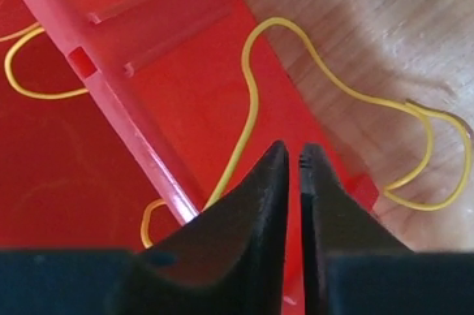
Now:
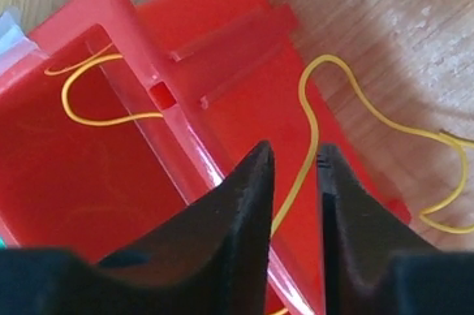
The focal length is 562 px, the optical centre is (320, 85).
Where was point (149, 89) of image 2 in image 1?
[67, 55]
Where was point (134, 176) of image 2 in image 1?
[91, 152]
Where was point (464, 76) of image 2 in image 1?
[430, 40]
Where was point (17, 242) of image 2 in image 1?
out of view
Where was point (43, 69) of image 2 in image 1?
out of view
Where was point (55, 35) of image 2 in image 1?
out of view
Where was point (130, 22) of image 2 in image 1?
out of view
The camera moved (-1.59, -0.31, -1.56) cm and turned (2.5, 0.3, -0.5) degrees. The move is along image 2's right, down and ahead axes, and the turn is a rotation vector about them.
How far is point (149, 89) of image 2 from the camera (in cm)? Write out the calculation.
In image 1: (67, 55)
Lens distortion: small
Without the rotation = (67, 55) rotated by (-2.5, -0.3, 0.5) degrees = (64, 77)
Disparity in x = 64 - 149 = -85 px
Pixels from centre = 64 - 320 = -256 px
Depth = (focal length · move right - pixels from centre · move ahead) / disparity = (562 · (-1.59) - (-256) · (-1.56)) / (-85) = (-893.58 - 399.36) / (-85) = -1292.94 / (-85) = 15.2 cm
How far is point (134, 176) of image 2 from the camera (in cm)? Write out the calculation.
In image 1: (91, 152)
Lens distortion: small
Without the rotation = (91, 152) rotated by (-2.5, -0.3, 0.5) degrees = (85, 175)
Disparity in x = 85 - 134 = -49 px
Pixels from centre = 85 - 320 = -235 px
Depth = (focal length · move right - pixels from centre · move ahead) / disparity = (562 · (-1.59) - (-235) · (-1.56)) / (-49) = (-893.58 - 366.6) / (-49) = -1260.18 / (-49) = 25.7 cm
